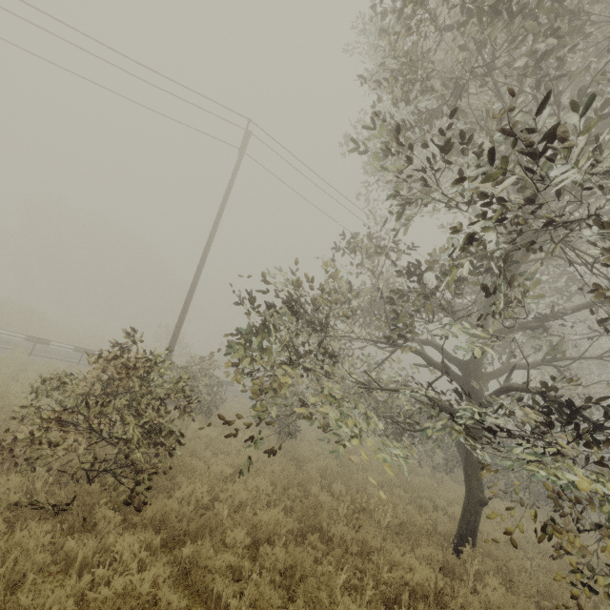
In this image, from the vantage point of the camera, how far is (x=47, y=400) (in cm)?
878

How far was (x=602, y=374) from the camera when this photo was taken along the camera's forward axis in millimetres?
16891

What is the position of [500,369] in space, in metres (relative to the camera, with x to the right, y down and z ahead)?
(5.24, 1.72, 8.16)

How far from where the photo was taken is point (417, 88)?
255 inches

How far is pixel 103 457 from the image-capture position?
240 inches

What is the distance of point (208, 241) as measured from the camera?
42.1 ft

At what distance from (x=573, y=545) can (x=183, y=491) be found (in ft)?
20.4

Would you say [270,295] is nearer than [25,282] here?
No

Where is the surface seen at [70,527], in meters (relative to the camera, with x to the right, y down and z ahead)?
(-3.59, 3.40, 4.66)

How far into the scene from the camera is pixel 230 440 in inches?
411

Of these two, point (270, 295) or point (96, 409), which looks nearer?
point (96, 409)

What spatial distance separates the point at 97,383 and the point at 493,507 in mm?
13397

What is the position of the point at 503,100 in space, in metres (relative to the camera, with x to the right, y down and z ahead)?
(3.29, -3.38, 5.04)

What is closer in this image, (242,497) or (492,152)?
(492,152)

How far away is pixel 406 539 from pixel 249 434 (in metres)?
6.22

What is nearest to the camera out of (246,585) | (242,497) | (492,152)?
(492,152)

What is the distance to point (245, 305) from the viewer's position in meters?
5.57

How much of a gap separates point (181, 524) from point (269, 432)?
683 cm

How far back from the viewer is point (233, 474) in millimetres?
8086

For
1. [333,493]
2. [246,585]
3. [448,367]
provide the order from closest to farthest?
1. [246,585]
2. [448,367]
3. [333,493]

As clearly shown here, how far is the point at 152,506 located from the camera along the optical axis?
4828 mm
